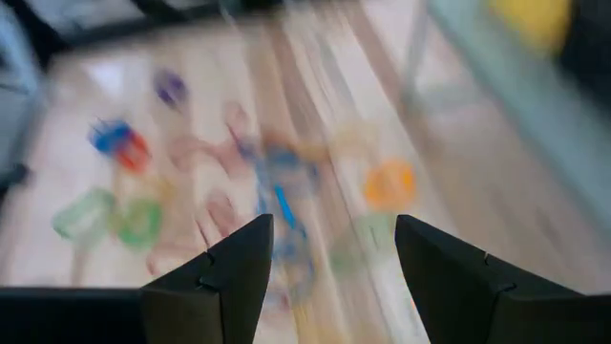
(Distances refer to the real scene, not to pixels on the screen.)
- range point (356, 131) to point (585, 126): 225 millimeters.
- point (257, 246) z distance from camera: 85 millimeters.
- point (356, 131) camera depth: 385 millimeters.
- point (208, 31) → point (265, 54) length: 136 millimeters.
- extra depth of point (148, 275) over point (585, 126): 124 millimeters.
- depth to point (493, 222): 306 millimeters.
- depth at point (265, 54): 485 millimeters.
